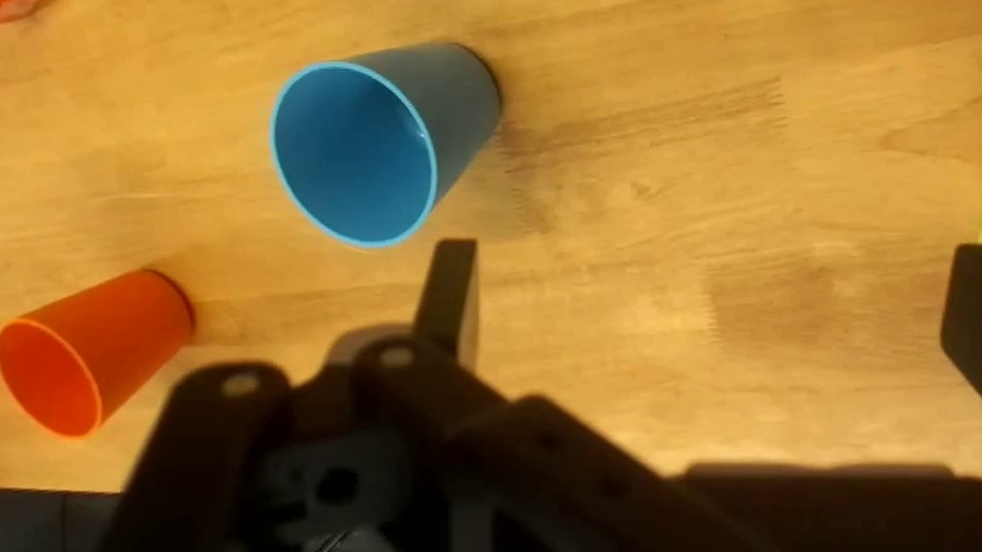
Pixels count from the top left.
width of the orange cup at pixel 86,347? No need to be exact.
0.07 m
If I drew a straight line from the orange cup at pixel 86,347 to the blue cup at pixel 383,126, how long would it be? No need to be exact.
0.21 m
